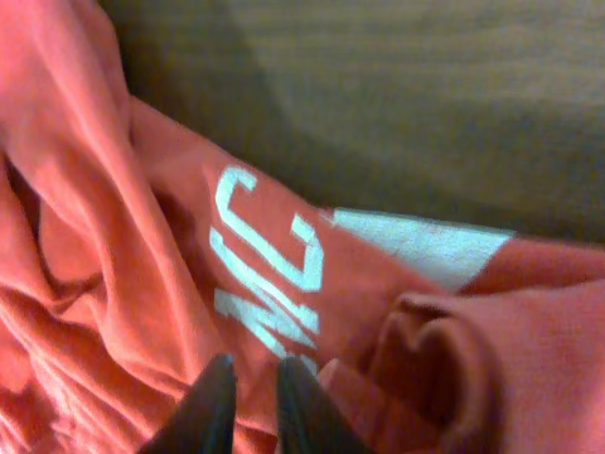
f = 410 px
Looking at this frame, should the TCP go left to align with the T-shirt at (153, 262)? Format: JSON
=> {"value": true}
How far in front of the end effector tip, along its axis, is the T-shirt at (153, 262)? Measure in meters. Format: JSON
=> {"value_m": 0.040}
